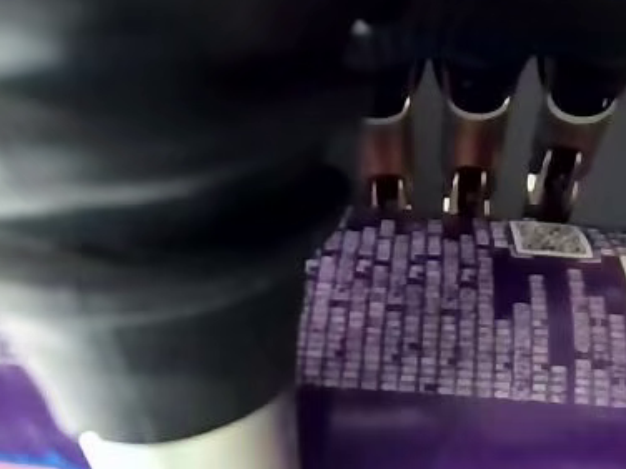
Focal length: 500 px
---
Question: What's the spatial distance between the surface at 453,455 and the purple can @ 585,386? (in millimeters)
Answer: 27

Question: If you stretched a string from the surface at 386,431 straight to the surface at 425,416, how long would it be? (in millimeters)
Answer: 7

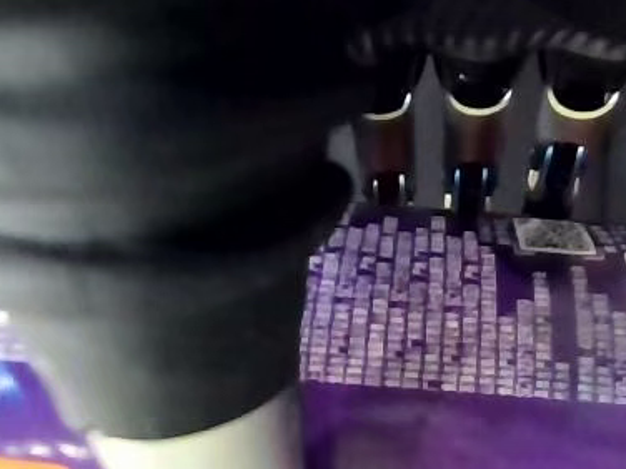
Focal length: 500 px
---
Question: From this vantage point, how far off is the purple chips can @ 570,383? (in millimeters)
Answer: 81

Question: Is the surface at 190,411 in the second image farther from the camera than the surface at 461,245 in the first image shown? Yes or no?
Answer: No.

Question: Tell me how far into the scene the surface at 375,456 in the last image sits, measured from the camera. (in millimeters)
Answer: 84

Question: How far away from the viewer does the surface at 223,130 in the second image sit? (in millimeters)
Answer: 48

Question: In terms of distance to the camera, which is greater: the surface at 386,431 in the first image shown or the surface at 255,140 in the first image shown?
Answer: surface at 386,431 in the first image shown

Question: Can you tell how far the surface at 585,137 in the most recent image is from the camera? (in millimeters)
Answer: 114

